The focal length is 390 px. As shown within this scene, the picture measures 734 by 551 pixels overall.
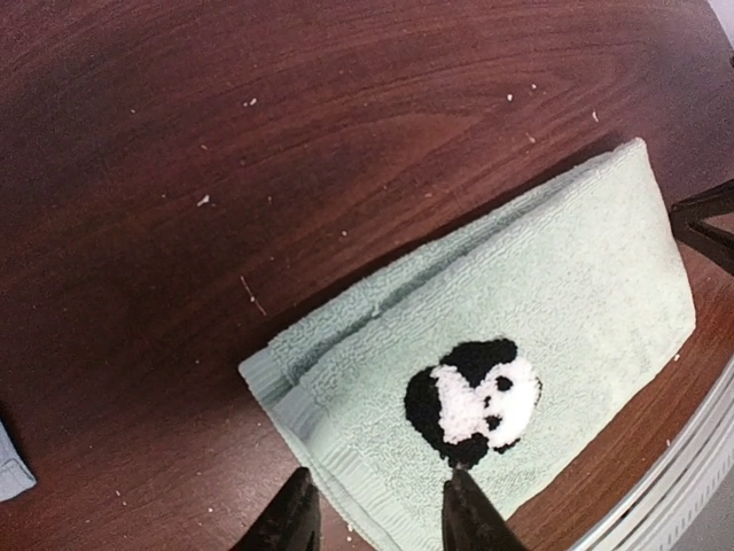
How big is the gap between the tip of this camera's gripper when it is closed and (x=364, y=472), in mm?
53

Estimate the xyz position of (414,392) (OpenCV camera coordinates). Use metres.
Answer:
(0.015, 0.042, 0.150)

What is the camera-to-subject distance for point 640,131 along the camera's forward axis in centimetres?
21.1

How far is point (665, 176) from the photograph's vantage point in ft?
0.714

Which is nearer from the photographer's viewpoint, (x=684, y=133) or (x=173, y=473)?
(x=173, y=473)

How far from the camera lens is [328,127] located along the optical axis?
0.157 meters

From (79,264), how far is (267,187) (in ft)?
0.292

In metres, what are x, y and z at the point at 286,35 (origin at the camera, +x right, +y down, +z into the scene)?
(-0.042, -0.118, 0.151)

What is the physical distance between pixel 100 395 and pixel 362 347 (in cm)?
11.6

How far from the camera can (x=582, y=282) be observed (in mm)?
175

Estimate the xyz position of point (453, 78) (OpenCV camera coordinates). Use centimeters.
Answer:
(3.9, -10.5, 17.3)

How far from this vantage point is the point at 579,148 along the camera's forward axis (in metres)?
0.194

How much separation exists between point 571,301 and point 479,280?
55 mm

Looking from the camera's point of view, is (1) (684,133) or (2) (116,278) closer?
(2) (116,278)

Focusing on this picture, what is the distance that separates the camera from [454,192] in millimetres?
172

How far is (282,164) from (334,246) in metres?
0.041

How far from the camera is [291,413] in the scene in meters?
0.137

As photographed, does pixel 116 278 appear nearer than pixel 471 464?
Yes

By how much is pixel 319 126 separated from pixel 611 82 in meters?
0.204

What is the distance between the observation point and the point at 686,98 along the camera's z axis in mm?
233

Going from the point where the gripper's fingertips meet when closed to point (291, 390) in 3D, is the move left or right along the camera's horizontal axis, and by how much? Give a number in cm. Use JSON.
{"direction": "left", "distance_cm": 3.3}

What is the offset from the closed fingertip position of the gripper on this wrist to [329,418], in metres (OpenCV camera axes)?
(-0.019, -0.003, 0.047)

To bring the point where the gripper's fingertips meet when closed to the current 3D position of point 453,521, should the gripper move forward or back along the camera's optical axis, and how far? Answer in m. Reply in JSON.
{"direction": "back", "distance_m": 0.022}

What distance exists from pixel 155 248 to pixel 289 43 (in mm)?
110

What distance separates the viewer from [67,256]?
0.420 feet
